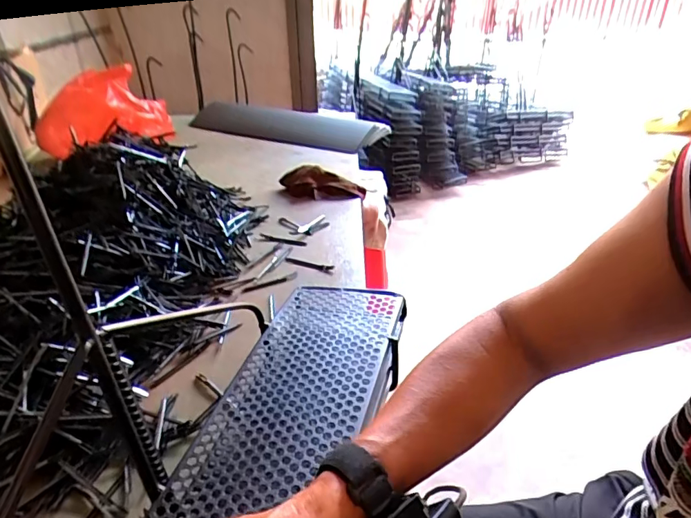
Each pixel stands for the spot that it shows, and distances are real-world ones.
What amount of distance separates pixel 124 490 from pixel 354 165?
925 millimetres

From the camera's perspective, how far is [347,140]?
1429 mm

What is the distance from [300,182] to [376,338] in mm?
542

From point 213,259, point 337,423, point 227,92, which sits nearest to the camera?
point 337,423

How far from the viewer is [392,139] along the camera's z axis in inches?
76.08

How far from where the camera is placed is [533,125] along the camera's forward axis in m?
2.67

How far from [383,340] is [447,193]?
1.83 metres

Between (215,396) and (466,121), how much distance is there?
6.966 feet

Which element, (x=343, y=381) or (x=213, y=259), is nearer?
(x=343, y=381)

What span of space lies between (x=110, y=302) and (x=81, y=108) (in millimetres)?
752

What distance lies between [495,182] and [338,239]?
182.8 cm

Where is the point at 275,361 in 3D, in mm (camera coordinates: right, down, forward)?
(-73, 107, 504)

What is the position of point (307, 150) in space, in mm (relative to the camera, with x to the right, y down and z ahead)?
(-96, -270, 1207)

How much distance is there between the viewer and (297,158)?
1199 mm

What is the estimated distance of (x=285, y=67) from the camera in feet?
5.55

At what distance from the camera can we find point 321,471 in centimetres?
29.7

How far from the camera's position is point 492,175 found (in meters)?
2.45

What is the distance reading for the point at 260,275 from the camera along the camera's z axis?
77.9 cm

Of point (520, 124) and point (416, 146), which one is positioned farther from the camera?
point (520, 124)

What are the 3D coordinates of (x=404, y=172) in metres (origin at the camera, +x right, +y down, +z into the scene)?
(0.257, -0.378, 2.107)

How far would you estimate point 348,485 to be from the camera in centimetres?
28.3

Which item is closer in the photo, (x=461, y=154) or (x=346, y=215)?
(x=346, y=215)

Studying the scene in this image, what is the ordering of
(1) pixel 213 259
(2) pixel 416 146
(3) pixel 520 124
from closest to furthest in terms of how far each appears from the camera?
(1) pixel 213 259 → (2) pixel 416 146 → (3) pixel 520 124
